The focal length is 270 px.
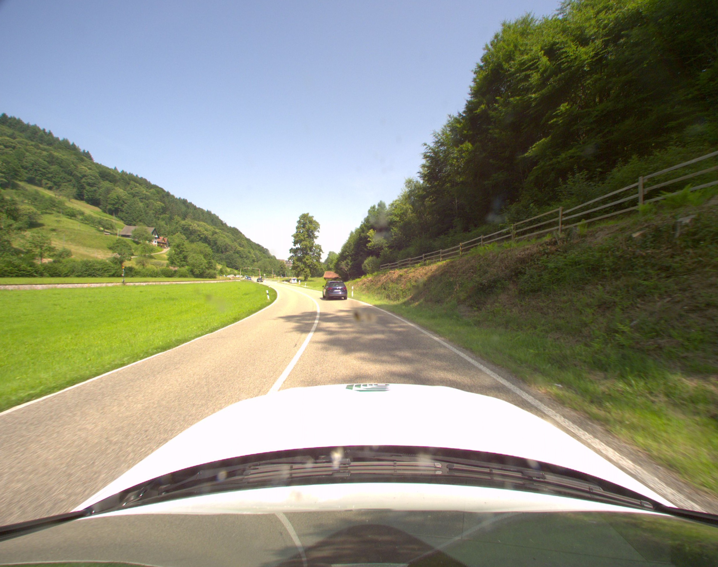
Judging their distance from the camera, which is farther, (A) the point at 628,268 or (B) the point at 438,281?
(B) the point at 438,281

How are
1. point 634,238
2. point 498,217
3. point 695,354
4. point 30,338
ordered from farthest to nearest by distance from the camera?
point 498,217
point 30,338
point 634,238
point 695,354

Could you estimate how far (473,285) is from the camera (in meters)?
11.7

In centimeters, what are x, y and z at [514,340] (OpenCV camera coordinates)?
(335, 128, 597)

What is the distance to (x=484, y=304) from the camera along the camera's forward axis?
999 centimetres

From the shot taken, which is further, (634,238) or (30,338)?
(30,338)

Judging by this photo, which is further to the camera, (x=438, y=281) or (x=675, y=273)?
(x=438, y=281)

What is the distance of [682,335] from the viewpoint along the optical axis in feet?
12.9

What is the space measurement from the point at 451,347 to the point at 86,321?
2440 centimetres

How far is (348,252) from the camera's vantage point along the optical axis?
56.2m

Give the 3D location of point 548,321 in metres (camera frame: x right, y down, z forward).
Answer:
(4.52, 0.96, 6.56)

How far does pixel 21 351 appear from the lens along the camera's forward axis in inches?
448

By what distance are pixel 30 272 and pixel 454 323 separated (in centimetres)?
11173

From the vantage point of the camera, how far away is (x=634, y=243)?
5.66 m

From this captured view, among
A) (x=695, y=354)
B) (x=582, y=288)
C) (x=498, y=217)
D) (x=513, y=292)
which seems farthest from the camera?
(x=498, y=217)

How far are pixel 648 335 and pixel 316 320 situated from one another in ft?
30.4

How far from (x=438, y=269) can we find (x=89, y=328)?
73.2 feet

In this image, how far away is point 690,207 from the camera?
18.4 feet

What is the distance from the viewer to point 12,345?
40.2 feet

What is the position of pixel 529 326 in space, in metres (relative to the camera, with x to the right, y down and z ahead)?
(4.28, 1.14, 6.95)

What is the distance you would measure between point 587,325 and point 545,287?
259 centimetres

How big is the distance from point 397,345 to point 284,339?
321cm

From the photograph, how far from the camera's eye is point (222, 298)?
36433mm
